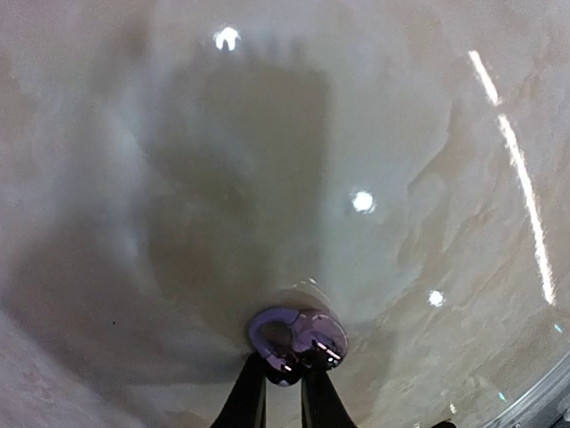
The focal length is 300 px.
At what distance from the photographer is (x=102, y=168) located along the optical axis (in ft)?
0.209

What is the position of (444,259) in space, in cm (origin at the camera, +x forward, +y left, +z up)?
(9.0, -5.2, -1.5)

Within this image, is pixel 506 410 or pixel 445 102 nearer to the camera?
pixel 445 102

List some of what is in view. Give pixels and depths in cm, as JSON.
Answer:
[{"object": "purple hooked earbud", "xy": [294, 335], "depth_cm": 8.5}]

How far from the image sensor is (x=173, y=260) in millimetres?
76

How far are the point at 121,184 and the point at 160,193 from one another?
10mm

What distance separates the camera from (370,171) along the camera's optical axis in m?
0.074

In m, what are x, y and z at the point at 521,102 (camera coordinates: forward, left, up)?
(0.073, -0.076, 0.035)

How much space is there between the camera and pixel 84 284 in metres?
0.075

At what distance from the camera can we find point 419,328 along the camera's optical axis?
0.102m

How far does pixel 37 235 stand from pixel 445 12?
127 millimetres

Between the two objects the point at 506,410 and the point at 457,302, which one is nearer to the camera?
the point at 457,302

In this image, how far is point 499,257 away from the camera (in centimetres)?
9.6

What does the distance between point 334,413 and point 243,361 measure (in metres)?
0.041

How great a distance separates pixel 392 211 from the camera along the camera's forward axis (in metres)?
0.080

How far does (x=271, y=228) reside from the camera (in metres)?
0.076

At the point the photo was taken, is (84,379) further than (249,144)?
Yes
